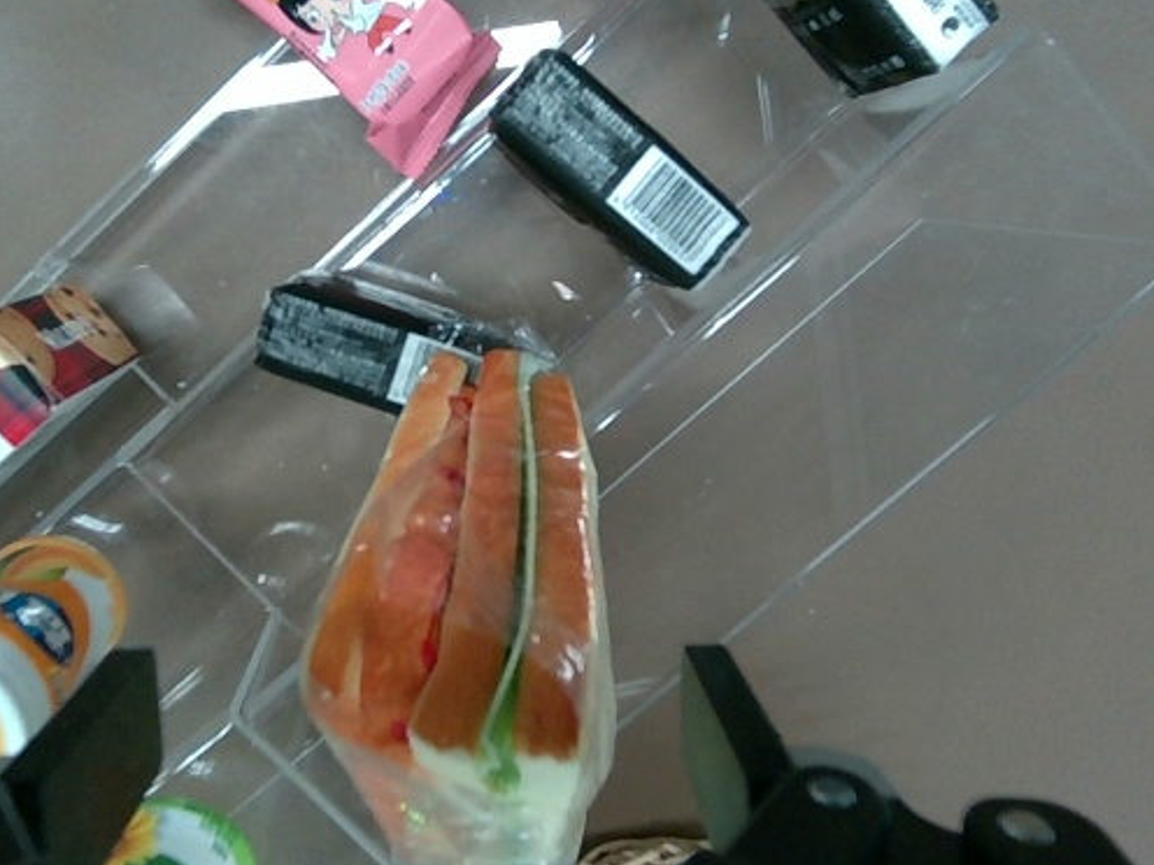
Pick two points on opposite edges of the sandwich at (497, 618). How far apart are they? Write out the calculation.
Physical size ≈ 5.4 cm
Endpoints: (312, 634), (607, 610)
Size in pixels = √((607 - 312)² + (634 - 610)²) = 296 px
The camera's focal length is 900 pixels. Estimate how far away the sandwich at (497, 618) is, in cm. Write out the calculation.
Depth = focal length × physical size / size in pixels = 900 × 5.4 / 296 = 16.4 cm
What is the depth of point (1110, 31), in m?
0.369
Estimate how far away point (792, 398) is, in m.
0.395
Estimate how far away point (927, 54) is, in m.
0.240
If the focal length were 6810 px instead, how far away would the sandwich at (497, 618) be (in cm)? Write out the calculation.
Depth = focal length × physical size / size in pixels = 6810 × 5.4 / 296 = 124.2 cm
